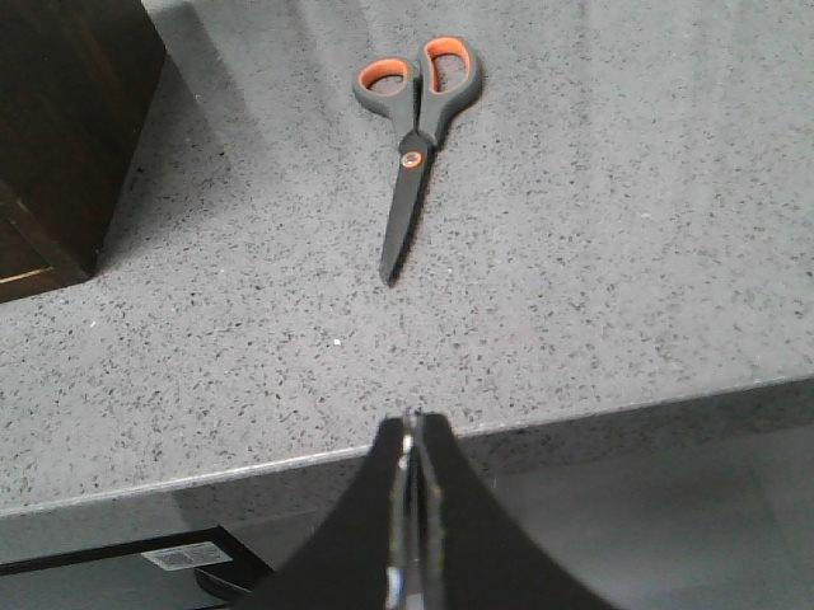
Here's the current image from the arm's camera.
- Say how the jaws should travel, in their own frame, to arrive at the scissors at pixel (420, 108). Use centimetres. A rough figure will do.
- Right: 1 cm, up: 4 cm, forward: 28 cm.
